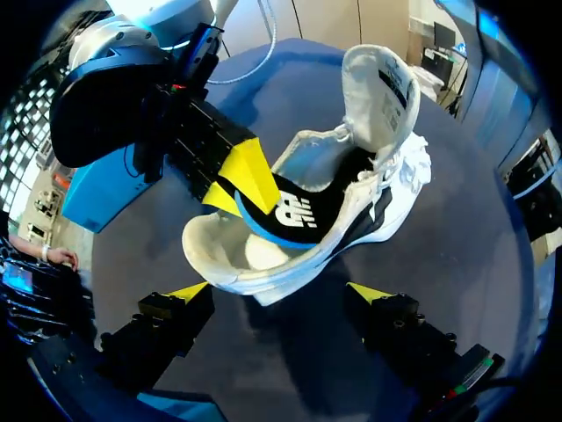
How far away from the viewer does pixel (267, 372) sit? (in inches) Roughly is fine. around 6 inches
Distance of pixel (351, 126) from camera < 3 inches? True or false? false
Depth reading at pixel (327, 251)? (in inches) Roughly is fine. around 5 inches
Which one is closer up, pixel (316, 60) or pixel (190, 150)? pixel (190, 150)
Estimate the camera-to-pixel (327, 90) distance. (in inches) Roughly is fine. around 13 inches
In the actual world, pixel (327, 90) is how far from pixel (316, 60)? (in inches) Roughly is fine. around 9 inches
